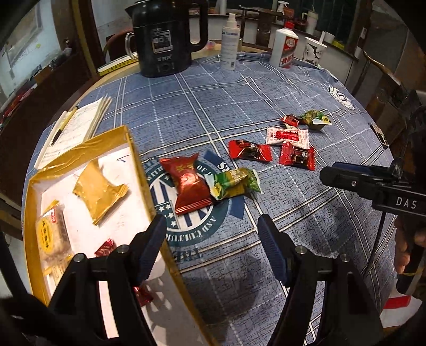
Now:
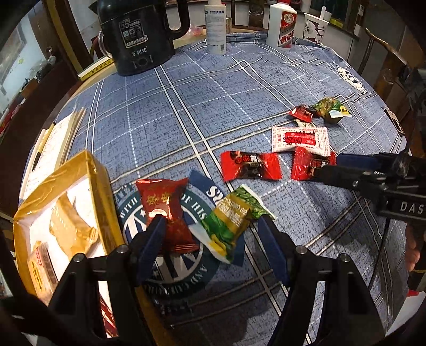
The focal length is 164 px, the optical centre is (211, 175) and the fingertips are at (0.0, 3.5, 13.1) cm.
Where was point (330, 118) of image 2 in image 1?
[313, 125]
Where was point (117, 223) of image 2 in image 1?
[146, 182]
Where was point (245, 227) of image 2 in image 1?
[244, 190]
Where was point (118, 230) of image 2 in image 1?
[147, 187]
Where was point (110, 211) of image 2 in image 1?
[142, 173]
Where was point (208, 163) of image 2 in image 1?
[219, 147]
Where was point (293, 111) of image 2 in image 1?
[284, 118]
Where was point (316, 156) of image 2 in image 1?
[298, 148]
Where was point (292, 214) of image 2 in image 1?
[279, 187]
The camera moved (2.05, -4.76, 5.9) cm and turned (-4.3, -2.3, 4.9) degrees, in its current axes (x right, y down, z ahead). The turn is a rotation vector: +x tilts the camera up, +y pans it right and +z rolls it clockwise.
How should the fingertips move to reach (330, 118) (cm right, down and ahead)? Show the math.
Same point in image 1: (313, 125)
Lens distortion: significant, but it mostly cancels in the depth
Corrected for the turn = (313, 125) rotated by (4.3, 2.3, -4.9) degrees = (320, 100)
Parallax in y = 100 − 118 = -18 px
Pixels from centre = 100 − 175 = -75 px
Depth = (focal length × move down − pixels from centre × move ahead) ÷ parallax = (164 × (-4.76) − (-75) × 5.9) ÷ (-18) = (-780.64 − (-442.5)) ÷ (-18) = -338.14 ÷ (-18) = 18.8 cm
Right of the camera ≈ 17.9 cm
Down from the camera ≈ -8.6 cm
Offset = (right, down, depth) − fingertips = (17.9, -8.6, 18.8) − (0.0, 3.5, 13.1) = (17.9, -12.1, 5.7) cm
Between the fingers? no
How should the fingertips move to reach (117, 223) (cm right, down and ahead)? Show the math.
Same point in image 1: (146, 182)
Lens distortion: too large to triangulate
Depth ≈ 13.8 cm
Right of the camera ≈ -9.3 cm
Down from the camera ≈ 4.8 cm
Offset = (right, down, depth) − fingertips = (-9.3, 4.8, 13.8) − (0.0, 3.5, 13.1) = (-9.3, 1.3, 0.7) cm
Between the fingers? no
